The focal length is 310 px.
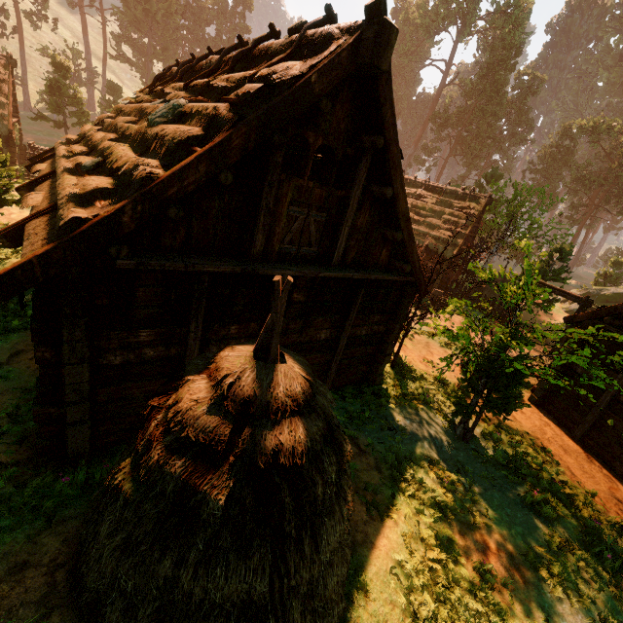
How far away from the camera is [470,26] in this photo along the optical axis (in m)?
43.4

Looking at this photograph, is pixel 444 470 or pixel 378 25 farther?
pixel 444 470

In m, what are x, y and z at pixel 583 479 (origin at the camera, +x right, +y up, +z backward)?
(7.55, -4.66, -8.65)

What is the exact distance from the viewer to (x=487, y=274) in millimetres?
7910

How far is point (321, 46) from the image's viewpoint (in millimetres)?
5062

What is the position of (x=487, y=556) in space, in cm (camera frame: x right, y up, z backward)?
(336, -468, -596)

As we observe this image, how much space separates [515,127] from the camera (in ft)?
174

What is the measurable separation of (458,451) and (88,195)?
33.6 feet

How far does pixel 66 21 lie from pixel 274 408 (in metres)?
111

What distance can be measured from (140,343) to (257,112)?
13.2 ft

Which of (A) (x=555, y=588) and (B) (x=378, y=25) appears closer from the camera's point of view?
(B) (x=378, y=25)

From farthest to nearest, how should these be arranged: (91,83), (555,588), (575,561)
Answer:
(91,83), (575,561), (555,588)

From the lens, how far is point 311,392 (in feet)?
10.8

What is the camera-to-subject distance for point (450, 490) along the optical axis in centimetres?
706

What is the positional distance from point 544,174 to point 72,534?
6628 centimetres

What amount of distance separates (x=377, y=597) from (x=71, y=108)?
248 ft

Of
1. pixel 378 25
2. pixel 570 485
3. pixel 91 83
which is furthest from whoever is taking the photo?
pixel 91 83

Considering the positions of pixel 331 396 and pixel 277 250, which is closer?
pixel 331 396

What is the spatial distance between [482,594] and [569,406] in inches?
331

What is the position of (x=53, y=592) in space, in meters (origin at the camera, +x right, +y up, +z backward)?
(-2.79, -3.03, -3.36)

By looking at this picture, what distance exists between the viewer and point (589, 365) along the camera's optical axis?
298 inches

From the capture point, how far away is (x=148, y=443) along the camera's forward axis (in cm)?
301

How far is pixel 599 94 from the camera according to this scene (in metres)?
64.3
